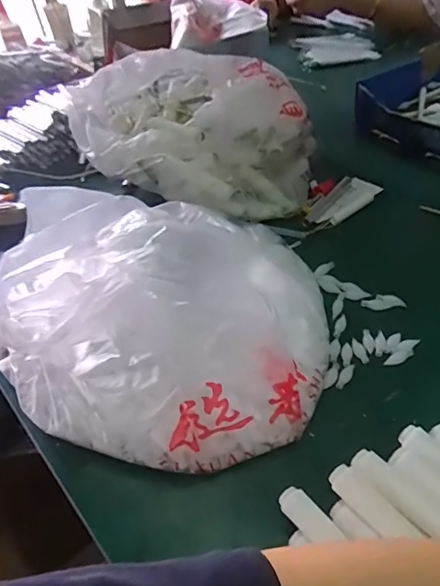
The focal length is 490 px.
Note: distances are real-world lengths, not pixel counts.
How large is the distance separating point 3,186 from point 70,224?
0.460 m

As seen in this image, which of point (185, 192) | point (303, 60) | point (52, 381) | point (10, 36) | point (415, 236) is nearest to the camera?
point (52, 381)

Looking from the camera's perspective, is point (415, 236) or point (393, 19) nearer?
point (415, 236)

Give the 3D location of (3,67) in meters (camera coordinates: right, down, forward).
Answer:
(-0.466, -0.484, 1.216)

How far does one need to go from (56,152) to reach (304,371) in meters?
0.682

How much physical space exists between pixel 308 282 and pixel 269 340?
0.399 feet

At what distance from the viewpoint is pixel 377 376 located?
0.440 m

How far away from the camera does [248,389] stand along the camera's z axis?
1.326 ft

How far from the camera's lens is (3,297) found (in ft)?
1.306

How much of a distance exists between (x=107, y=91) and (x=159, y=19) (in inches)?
18.24

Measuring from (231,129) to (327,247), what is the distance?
0.624ft

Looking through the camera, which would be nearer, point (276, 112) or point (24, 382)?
point (24, 382)

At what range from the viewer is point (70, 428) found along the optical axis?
42.2cm

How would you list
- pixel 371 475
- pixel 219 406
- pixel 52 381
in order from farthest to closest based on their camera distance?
1. pixel 52 381
2. pixel 219 406
3. pixel 371 475

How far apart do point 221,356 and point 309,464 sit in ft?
0.395

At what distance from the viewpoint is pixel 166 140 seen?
2.267 ft

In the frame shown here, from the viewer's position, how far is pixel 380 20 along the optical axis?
126.9cm

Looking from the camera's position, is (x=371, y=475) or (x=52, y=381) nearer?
(x=371, y=475)

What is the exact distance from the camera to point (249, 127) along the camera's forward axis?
642 mm

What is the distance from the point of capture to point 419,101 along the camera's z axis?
86.8 cm

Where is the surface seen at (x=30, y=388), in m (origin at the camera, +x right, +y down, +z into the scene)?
(-0.169, 0.089, 0.456)

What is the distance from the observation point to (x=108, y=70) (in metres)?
0.752

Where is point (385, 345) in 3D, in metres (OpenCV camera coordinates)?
(0.162, 0.052, 0.462)
